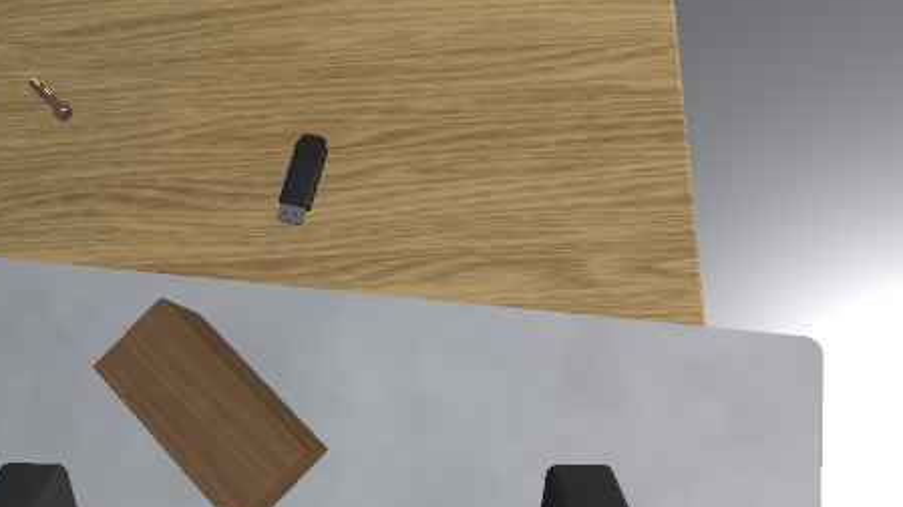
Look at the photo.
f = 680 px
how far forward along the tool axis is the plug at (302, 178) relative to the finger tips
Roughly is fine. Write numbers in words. Two hundred eighty-two millimetres
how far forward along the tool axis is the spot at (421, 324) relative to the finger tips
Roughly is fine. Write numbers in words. Two hundred twenty-nine millimetres
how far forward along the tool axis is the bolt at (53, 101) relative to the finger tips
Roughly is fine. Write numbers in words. Three hundred thirty-four millimetres
